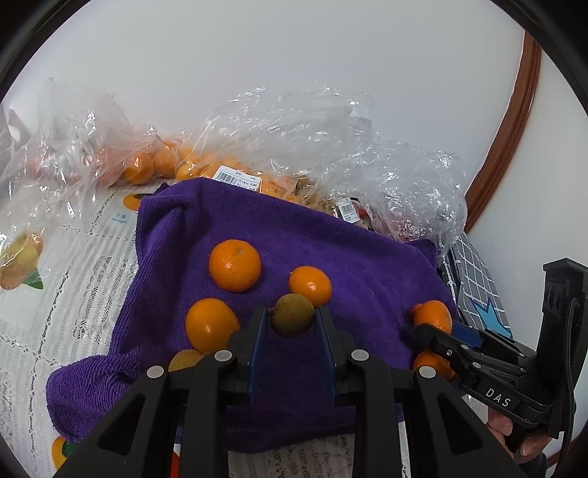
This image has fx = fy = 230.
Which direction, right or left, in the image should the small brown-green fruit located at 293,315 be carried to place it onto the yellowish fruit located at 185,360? left
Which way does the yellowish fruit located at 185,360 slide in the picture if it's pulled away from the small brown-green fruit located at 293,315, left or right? left
